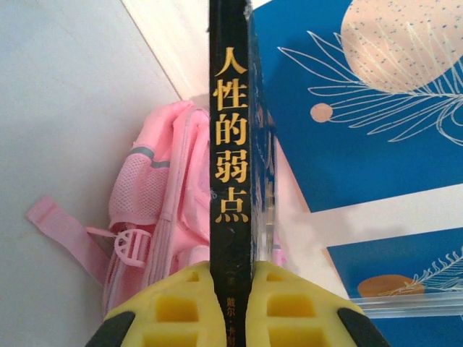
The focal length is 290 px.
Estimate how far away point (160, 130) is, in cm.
33.7
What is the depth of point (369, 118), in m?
0.466
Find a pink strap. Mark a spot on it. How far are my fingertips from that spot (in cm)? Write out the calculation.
Where the fingertips would meet: pixel (236, 278), depth ~ 9.4 cm
Pink strap: pixel (52, 220), depth ~ 24.7 cm
Forward = object depth - fingertip depth = 24.7 - 9.4 = 15.3 cm
Right of the fingertips ~ -15.9 cm
Down from the fingertips ~ 0.7 cm
Straight-line distance = sqrt(forward**2 + right**2 + down**2) = sqrt(15.3**2 + (-15.9)**2 + 0.7**2) = 22.1 cm
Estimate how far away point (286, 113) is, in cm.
48.6
